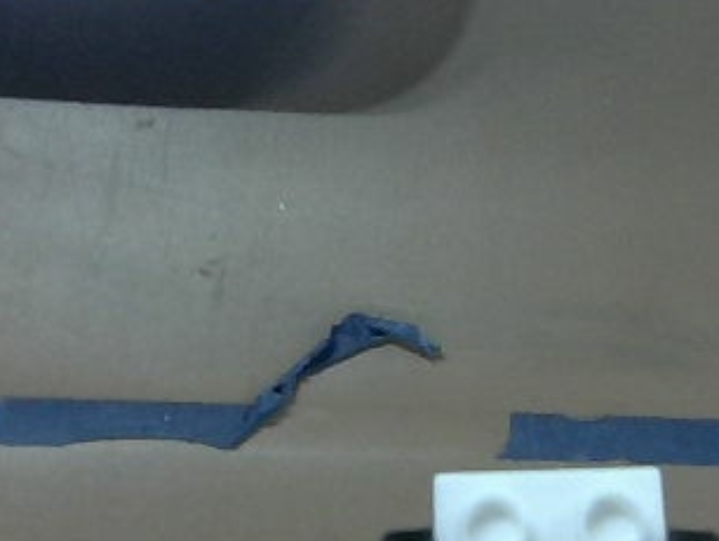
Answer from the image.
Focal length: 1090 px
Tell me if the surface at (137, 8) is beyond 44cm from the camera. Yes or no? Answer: no
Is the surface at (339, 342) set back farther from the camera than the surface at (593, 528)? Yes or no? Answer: yes
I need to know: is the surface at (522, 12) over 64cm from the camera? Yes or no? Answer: no
